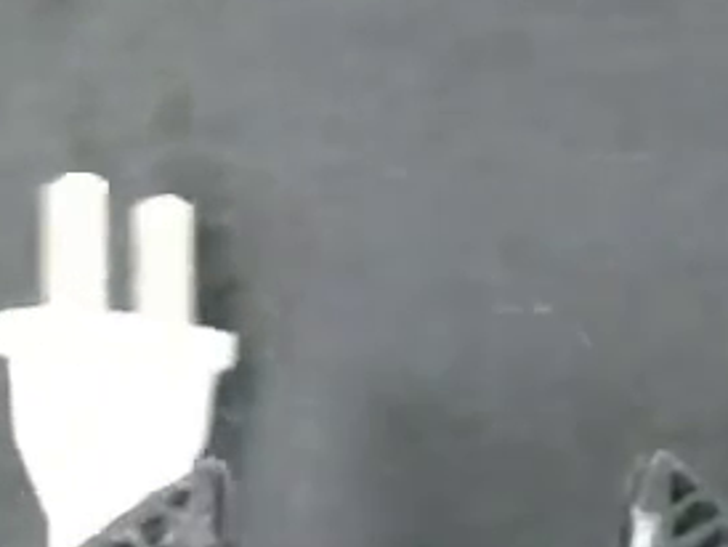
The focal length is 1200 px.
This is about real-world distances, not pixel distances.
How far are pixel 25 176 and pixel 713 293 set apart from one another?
0.081m

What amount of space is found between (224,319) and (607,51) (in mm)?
53

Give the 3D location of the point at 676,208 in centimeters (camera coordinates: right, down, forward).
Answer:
(3.5, -0.7, 13.6)

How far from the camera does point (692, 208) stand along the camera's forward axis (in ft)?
0.446

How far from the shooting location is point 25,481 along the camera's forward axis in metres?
0.142

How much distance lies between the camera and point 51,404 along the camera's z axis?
132 mm

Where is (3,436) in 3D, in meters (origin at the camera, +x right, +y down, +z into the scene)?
(-0.043, 0.019, 0.142)

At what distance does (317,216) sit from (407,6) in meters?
0.026

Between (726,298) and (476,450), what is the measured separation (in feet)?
0.106

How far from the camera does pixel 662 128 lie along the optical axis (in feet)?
0.450

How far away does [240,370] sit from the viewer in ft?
0.460

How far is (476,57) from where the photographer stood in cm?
14.0

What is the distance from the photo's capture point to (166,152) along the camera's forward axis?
14.3 cm

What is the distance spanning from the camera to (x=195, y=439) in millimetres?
136

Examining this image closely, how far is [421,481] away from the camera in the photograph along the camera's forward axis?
0.450 feet

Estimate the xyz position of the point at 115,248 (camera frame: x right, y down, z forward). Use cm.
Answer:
(-2.9, -0.3, 14.2)

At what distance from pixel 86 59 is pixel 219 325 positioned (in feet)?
0.117
